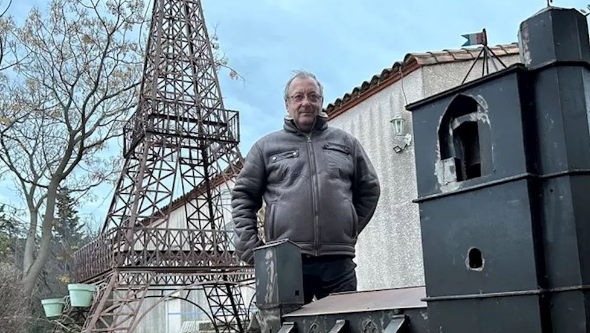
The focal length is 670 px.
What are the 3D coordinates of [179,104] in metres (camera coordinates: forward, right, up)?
(14.49, -2.48, 1.34)

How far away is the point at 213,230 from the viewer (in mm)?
12836

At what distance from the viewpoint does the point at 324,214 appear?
123 inches

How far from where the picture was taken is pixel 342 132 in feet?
10.9

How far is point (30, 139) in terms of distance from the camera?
1780cm

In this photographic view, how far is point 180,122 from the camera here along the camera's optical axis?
14390mm

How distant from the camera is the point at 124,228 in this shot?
39.7 ft

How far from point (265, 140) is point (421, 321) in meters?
1.52

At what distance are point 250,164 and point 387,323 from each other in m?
1.35

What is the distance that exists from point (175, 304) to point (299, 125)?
64.9ft

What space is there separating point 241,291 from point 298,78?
1602cm

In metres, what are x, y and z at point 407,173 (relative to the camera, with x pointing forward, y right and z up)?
(10.01, 1.69, -0.10)

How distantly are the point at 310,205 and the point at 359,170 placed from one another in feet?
1.40

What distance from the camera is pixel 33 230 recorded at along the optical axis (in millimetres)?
18027

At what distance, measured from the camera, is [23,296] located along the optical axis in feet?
47.4

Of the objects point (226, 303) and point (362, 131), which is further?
point (226, 303)

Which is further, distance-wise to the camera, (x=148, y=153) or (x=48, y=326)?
(x=48, y=326)

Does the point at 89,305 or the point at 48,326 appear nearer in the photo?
the point at 89,305

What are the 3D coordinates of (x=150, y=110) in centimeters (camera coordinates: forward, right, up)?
(1413, -302, 116)

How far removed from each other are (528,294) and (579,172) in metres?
0.32

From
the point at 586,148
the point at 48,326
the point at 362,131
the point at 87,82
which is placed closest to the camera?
the point at 586,148

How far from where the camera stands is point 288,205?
10.3 ft

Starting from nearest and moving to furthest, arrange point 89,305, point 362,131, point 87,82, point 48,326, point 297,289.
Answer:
1. point 297,289
2. point 362,131
3. point 89,305
4. point 87,82
5. point 48,326
